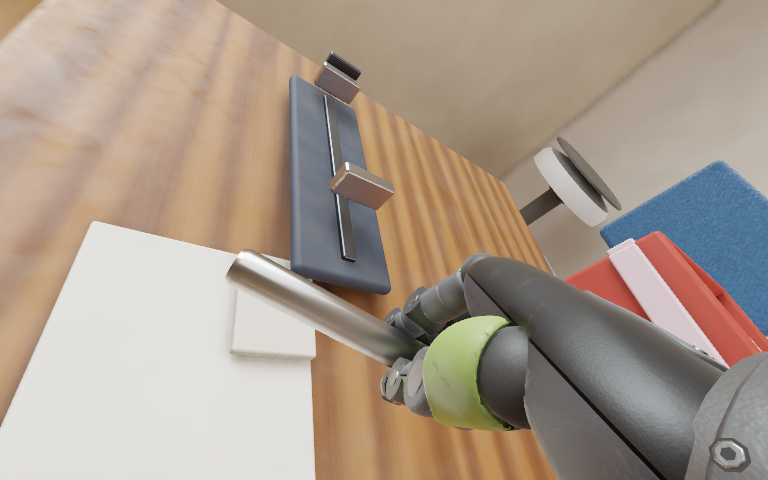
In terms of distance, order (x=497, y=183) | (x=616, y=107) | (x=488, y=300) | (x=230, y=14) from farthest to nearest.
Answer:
(x=616, y=107) → (x=497, y=183) → (x=230, y=14) → (x=488, y=300)

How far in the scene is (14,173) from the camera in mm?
206

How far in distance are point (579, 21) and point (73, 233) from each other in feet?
7.915

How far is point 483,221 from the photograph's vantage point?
64.3 centimetres

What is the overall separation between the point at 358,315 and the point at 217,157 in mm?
240

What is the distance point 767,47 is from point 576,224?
119.9cm

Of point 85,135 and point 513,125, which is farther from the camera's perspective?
point 513,125

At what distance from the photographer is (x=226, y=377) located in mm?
211

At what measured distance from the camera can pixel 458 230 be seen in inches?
21.75

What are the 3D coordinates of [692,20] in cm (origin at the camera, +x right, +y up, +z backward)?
(178.9, 127.3, -198.4)

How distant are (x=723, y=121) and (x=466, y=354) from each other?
2489 millimetres

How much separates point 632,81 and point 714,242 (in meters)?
1.609

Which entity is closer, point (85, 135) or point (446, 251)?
point (85, 135)

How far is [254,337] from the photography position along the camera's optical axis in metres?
0.228

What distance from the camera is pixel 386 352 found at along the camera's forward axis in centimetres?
15.9

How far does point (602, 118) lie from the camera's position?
2260 millimetres

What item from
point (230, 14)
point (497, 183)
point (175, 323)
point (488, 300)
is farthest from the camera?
point (497, 183)

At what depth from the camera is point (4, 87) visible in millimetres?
231

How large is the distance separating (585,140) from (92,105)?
265.0 cm

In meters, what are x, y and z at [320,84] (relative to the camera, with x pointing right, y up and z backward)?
(-0.080, 0.196, -0.430)

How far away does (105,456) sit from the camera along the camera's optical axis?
16.0 centimetres

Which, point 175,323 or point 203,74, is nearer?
point 175,323

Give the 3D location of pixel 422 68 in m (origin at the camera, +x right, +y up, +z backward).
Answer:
(0.219, 0.973, -1.942)
